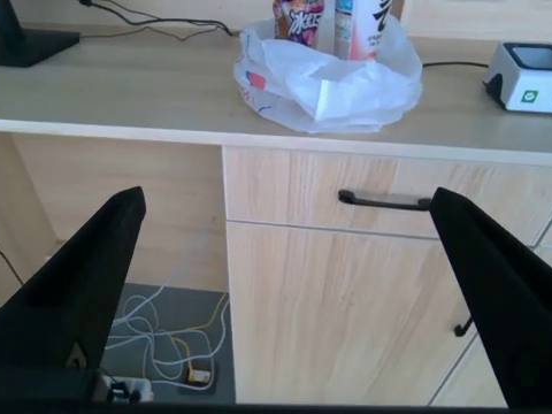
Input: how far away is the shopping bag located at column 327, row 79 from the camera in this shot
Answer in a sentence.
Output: It's about 14.7 inches away.
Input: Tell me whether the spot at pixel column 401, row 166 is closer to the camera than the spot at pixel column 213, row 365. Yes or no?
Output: Yes.
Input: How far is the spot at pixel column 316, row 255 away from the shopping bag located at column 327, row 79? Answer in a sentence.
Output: It's about 10.2 inches.
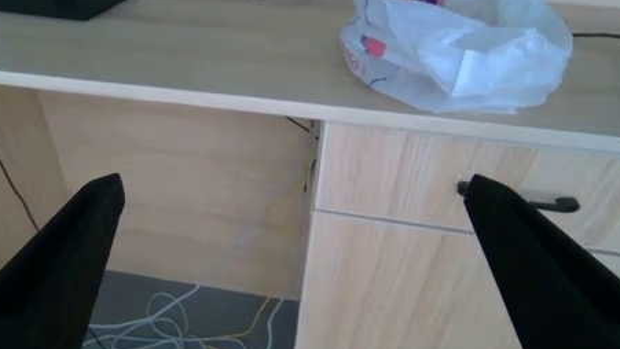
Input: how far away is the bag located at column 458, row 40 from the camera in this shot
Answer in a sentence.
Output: It's about 15.7 inches away.
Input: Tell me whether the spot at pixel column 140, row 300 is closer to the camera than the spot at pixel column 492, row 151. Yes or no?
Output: No.
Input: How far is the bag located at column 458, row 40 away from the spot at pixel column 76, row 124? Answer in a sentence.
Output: It's about 34.6 inches.
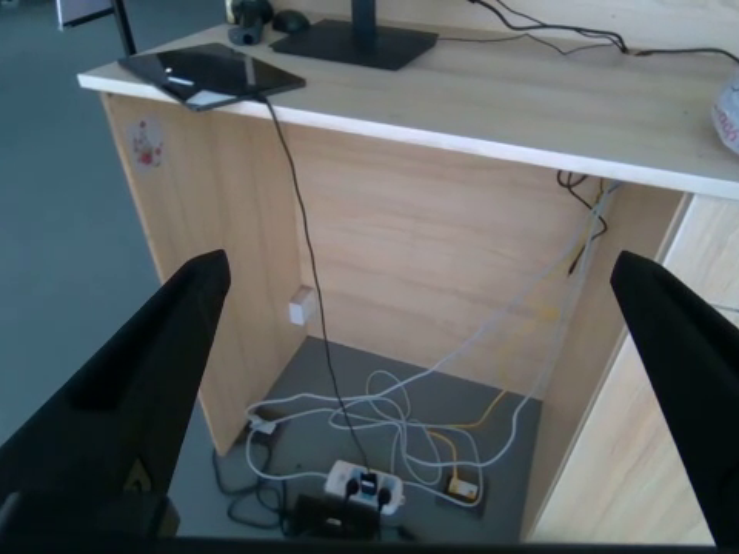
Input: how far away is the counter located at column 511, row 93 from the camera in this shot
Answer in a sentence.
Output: It's about 23.9 inches away.
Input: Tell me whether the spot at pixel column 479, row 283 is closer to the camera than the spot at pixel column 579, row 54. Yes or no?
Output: No.
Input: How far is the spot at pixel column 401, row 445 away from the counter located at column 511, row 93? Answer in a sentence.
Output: It's about 33.2 inches.
